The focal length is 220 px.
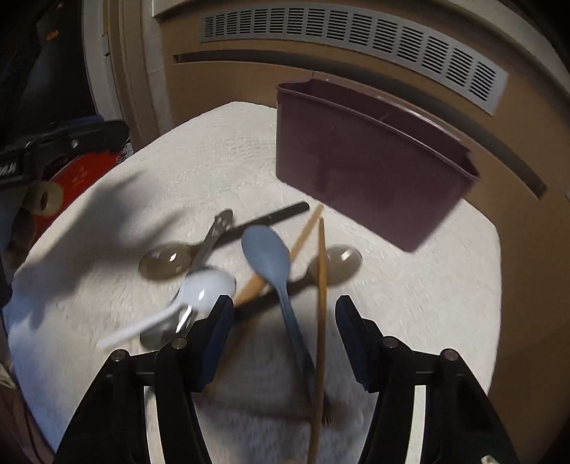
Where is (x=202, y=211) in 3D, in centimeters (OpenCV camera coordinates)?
(-8.1, -2.0, 20.4)

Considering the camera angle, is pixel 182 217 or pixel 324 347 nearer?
pixel 324 347

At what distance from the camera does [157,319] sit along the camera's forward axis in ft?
0.43

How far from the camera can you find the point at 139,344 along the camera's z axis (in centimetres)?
12.1

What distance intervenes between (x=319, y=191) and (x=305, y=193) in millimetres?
19

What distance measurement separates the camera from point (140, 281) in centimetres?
15.3

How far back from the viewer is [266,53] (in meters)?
0.32

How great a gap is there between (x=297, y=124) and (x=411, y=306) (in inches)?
7.31

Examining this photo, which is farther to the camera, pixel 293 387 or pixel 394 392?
pixel 293 387

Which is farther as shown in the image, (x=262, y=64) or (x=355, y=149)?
(x=262, y=64)

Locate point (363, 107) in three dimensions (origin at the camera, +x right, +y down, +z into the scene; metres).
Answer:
(0.082, -0.131, 0.195)

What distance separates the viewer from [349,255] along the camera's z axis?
17.4cm

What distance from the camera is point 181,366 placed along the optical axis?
0.06 meters

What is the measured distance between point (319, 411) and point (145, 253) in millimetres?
186

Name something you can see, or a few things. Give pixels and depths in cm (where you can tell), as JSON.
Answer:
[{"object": "black-handled utensil", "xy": [281, 215], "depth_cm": 20.4}, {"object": "dark purple two-compartment holder", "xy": [364, 159], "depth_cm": 16.3}, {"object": "white spoon", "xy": [202, 289], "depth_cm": 14.5}, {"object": "white lace tablecloth", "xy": [410, 296]}, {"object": "blue spoon", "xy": [271, 259], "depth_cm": 15.8}]

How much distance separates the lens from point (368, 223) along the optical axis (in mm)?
202

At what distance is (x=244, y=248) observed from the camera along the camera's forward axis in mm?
170

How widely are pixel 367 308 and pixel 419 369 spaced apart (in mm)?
99
